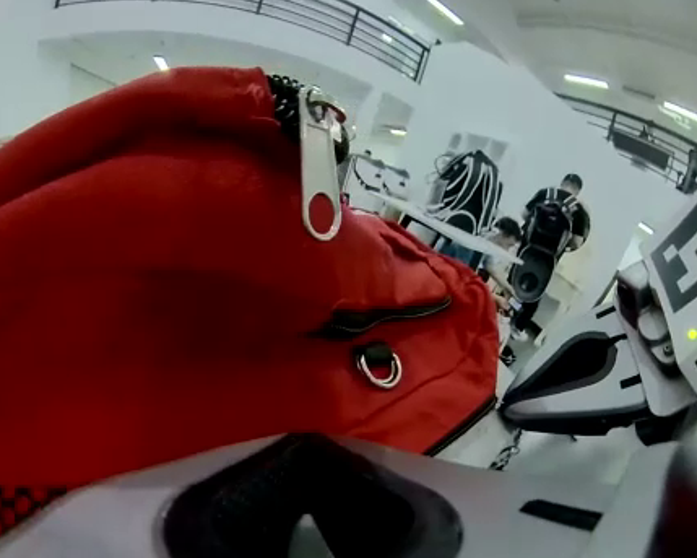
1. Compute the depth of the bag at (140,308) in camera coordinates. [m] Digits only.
0.071
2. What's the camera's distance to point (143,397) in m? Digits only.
0.070
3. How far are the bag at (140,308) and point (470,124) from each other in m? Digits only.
4.329
